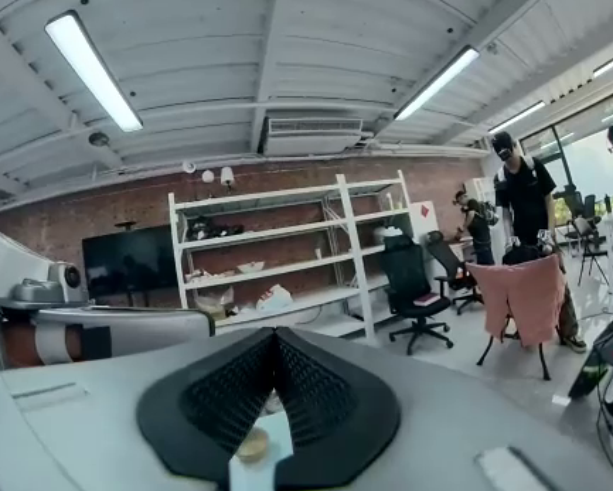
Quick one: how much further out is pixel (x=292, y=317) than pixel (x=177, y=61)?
about 1.6 metres
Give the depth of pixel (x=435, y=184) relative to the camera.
about 3.9 metres
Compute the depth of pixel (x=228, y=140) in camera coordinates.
about 2.7 metres
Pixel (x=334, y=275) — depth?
about 3.0 metres
